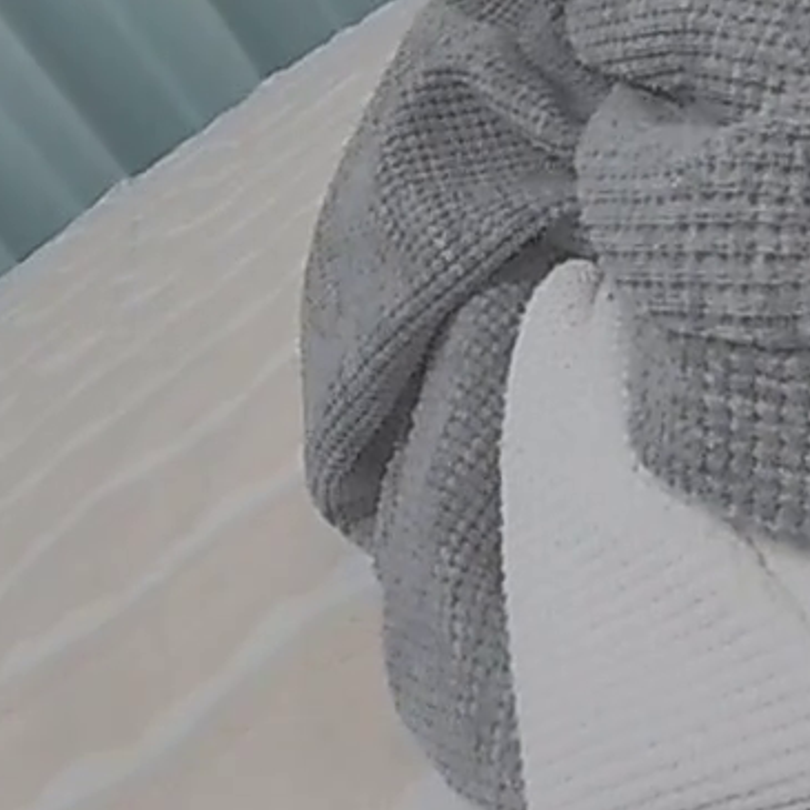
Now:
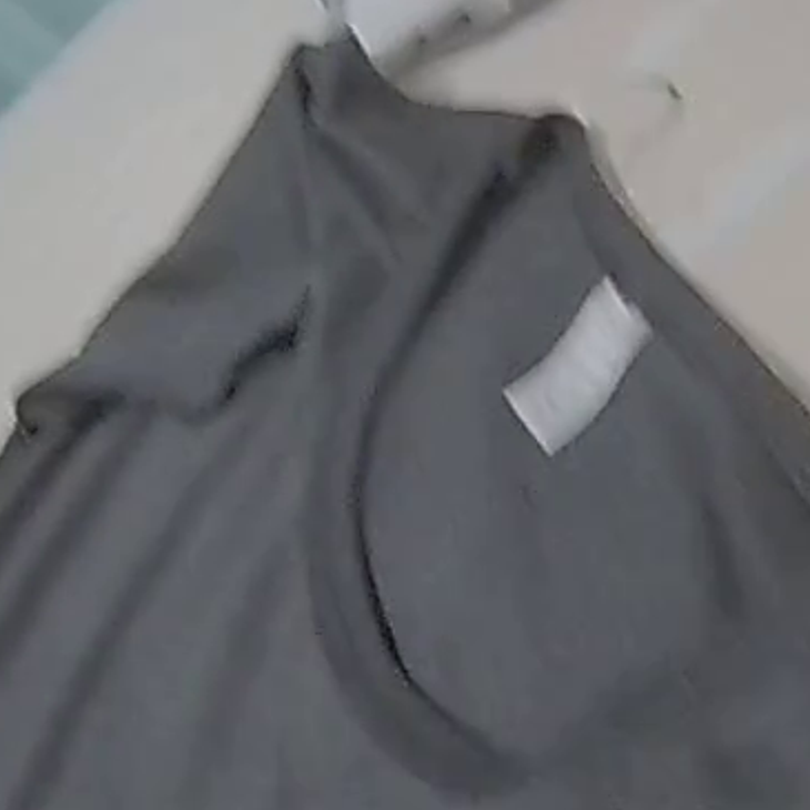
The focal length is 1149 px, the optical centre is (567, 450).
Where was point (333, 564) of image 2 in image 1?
out of view
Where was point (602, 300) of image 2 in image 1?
out of view
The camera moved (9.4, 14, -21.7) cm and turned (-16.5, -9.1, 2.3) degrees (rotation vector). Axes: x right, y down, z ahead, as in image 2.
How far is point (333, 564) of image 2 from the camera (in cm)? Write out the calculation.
Same point in image 1: out of view, so can't triangulate
Depth by eye: about 22.0 cm
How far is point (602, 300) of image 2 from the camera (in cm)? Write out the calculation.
Same point in image 1: out of view, so can't triangulate
Depth by eye: about 21.6 cm
